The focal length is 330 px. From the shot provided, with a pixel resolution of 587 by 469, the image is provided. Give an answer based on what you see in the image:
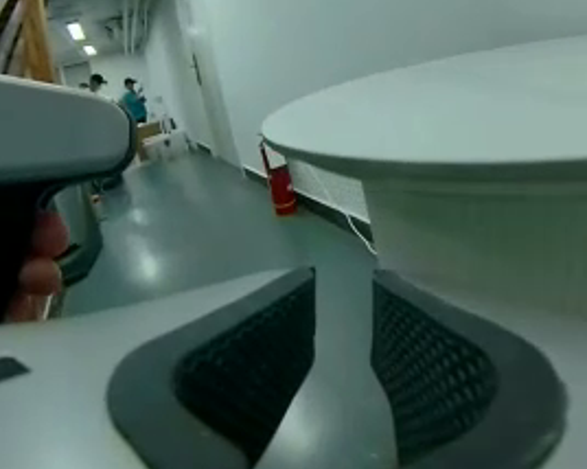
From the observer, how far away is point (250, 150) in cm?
242.8

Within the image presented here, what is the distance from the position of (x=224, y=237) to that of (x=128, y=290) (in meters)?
0.564

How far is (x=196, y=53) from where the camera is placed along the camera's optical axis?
2854 mm

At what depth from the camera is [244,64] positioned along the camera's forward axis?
74.20 inches

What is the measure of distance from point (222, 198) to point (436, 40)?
202.2cm

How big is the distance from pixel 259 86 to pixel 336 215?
88.7 cm

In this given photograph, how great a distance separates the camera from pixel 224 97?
251.9 centimetres

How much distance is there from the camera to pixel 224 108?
2.637m

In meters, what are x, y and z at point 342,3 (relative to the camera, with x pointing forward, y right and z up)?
(0.897, 0.147, 0.751)

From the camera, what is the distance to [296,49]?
4.209 ft

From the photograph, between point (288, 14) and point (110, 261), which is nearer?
point (288, 14)

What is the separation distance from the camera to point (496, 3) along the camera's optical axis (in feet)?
1.600

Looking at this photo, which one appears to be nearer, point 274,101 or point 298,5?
point 298,5

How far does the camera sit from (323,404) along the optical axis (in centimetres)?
87.2

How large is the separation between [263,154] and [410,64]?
44.90 inches

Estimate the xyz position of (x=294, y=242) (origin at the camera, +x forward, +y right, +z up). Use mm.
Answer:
(1663, 5, -38)

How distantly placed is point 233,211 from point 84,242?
2.981 ft

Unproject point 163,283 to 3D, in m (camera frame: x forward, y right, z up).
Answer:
(1.604, -0.604, -0.248)

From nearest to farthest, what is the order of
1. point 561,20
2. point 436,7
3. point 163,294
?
point 561,20
point 436,7
point 163,294

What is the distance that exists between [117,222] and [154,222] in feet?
1.256

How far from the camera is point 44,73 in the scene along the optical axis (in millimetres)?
1866

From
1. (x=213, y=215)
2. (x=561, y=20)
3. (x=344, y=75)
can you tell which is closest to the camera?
(x=561, y=20)

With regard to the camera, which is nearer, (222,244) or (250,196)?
(222,244)
